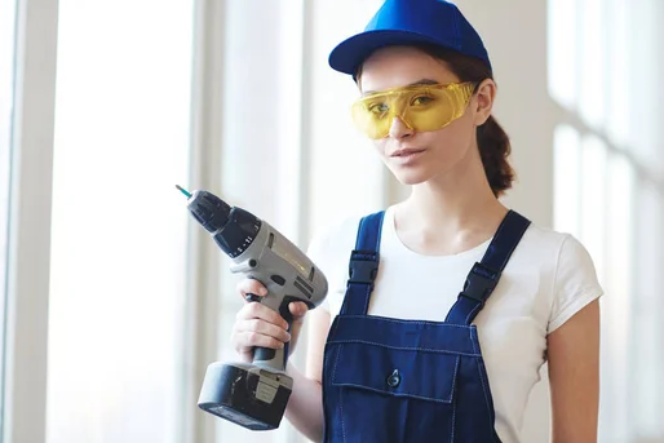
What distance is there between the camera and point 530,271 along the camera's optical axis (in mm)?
1379

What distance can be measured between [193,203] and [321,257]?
334 millimetres

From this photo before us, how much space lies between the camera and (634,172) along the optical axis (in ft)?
14.1

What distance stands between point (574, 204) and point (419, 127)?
7.96 feet

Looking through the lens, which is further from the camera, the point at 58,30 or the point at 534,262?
the point at 58,30

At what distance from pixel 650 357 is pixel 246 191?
119 inches

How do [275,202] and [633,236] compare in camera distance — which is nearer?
[275,202]

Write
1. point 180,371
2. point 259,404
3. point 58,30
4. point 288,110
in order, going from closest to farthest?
point 259,404 → point 58,30 → point 180,371 → point 288,110

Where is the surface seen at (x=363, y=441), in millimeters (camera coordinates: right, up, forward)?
(52, -358, 1351)

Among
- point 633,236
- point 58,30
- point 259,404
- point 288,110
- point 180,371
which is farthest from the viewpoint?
point 633,236

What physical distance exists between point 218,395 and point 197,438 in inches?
30.5

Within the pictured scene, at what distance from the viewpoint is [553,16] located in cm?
346

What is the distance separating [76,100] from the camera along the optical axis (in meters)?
1.70

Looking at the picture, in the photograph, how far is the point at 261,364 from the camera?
1.35 m

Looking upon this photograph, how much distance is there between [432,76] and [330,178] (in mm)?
1091

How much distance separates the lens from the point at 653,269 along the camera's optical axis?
4.43 metres

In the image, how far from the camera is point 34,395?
160 centimetres

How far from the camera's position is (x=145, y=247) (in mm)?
1882

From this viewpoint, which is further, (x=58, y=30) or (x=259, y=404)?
(x=58, y=30)

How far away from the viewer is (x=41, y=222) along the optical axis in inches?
63.3

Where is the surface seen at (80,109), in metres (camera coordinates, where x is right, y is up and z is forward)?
(-0.51, 0.23, 1.71)

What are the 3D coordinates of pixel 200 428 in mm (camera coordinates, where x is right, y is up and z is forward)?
(-316, -498, 2008)

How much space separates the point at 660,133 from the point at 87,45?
3643 millimetres
